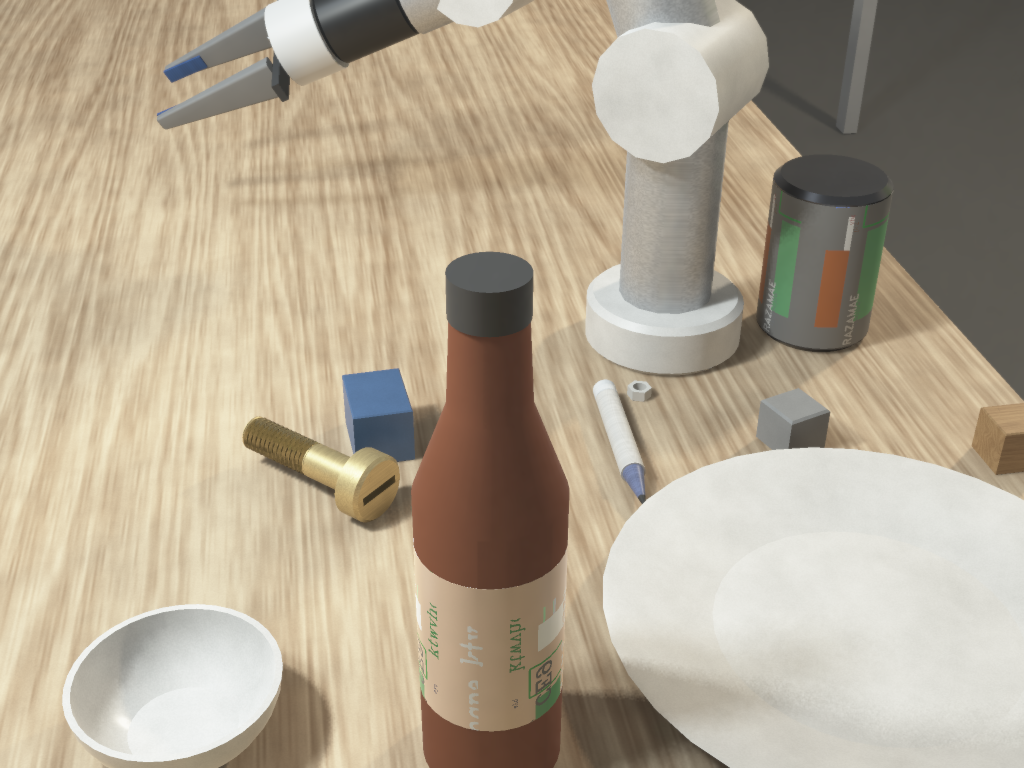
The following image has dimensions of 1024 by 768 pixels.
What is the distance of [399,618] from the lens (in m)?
0.628

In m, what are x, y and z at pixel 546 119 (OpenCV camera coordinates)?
(0.032, -0.243, 1.185)

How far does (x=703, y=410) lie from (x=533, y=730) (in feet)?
1.006

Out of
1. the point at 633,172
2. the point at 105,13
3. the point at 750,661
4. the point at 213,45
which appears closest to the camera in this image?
the point at 750,661

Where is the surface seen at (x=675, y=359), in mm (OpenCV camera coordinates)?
(102, -15, 804)

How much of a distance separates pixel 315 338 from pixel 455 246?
0.530ft

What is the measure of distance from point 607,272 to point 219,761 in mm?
443

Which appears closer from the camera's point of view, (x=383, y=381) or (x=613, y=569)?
(x=613, y=569)

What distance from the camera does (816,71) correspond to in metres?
3.301

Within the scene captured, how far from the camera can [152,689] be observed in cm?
57.9

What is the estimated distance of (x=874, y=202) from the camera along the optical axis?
0.784m

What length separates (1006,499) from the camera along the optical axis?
0.678 m

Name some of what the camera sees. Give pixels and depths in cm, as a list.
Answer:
- marker (620, 437): 73.4 cm
- bowl (174, 688): 58.2 cm

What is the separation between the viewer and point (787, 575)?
65.0 cm

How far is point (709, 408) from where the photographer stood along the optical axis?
0.784m

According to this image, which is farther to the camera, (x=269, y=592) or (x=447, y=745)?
(x=269, y=592)

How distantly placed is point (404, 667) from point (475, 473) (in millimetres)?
178

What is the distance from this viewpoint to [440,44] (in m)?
1.366
